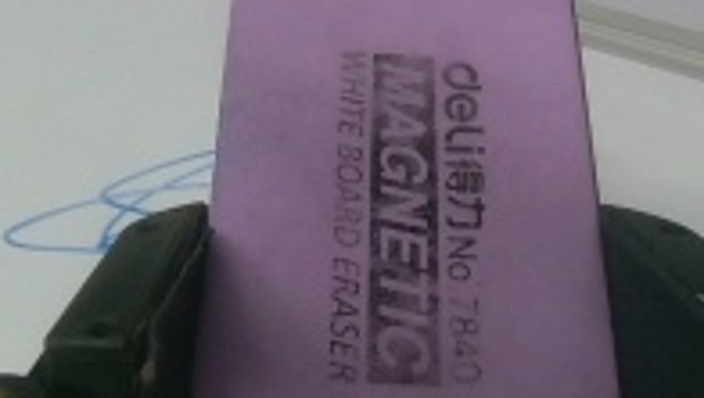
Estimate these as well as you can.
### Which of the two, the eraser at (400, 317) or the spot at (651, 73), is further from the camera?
The spot at (651, 73)

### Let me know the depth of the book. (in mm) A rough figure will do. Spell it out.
No book in view

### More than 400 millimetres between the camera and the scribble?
No

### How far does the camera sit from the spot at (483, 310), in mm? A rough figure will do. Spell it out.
Eighty-seven millimetres

